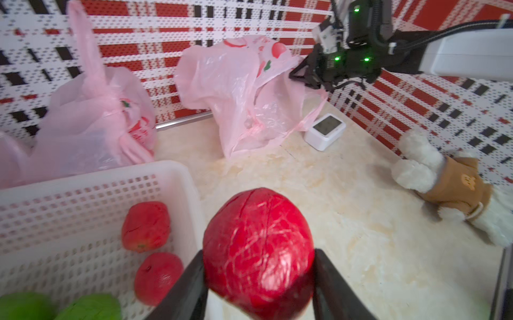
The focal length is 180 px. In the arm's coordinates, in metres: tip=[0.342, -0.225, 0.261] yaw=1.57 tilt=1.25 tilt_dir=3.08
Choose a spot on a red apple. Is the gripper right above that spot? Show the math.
Red apple: pixel (255, 227)
Where the gripper would land: (258, 259)
Offset right in the picture ≈ -0.006 m
Offset up in the picture ≈ 0.003 m
Picture right, in the arm's axes = (cos(yaw), sin(yaw)) = (cos(1.57), sin(1.57)) = (0.001, 1.000)
Picture up, in the arm's axes = (-sin(yaw), cos(yaw)) = (-1.000, 0.001)
Move = offset right · picture right + offset up · picture up = -0.006 · (0.001, 1.000) + 0.003 · (-1.000, 0.001) = (-0.003, -0.006) m
New position = tip + move = (0.342, -0.225) + (-0.003, -0.006) = (0.339, -0.231) m
Length of the move = √((-0.003)² + (-0.006)²) = 0.007 m
Lined up (within 0.02 m)? 0.007 < 0.02, so yes
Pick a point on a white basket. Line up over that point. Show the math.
White basket: pixel (96, 178)
Where the gripper would land: (258, 259)
Offset right in the picture ≈ -0.212 m
Offset up in the picture ≈ 0.132 m
Picture right, in the arm's axes = (cos(yaw), sin(yaw)) = (cos(1.57), sin(1.57)) = (0.001, 1.000)
Picture up, in the arm's axes = (-sin(yaw), cos(yaw)) = (-1.000, 0.001)
Move = offset right · picture right + offset up · picture up = -0.212 · (0.001, 1.000) + 0.132 · (-1.000, 0.001) = (-0.132, -0.212) m
New position = tip + move = (0.342, -0.225) + (-0.132, -0.212) = (0.210, -0.437) m
Length of the move = √((-0.132)² + (-0.212)²) = 0.250 m
Already lined up (within 0.02 m)? 0.250 ≥ 0.02, so no
